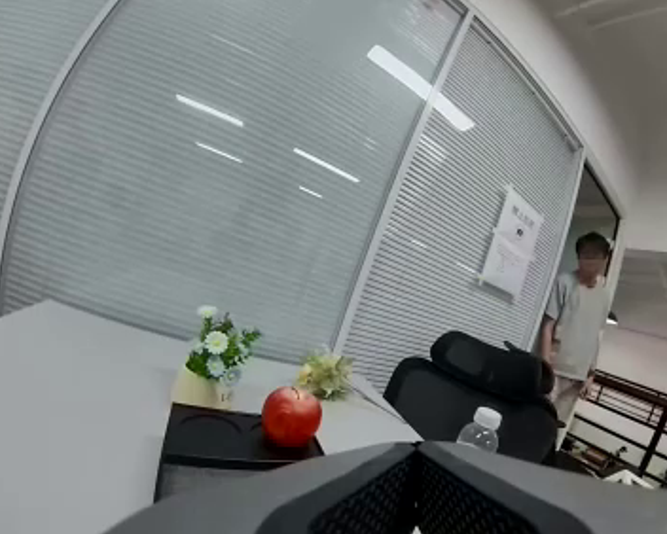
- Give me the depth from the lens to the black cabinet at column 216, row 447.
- Around 31.2 centimetres.
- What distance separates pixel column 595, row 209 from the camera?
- Around 171.3 centimetres.
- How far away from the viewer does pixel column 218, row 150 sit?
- Around 83.6 centimetres.
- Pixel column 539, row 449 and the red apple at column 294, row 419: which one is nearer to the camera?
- The red apple at column 294, row 419.
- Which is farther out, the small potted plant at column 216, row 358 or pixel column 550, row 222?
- Pixel column 550, row 222.
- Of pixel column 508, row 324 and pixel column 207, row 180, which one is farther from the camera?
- Pixel column 508, row 324.
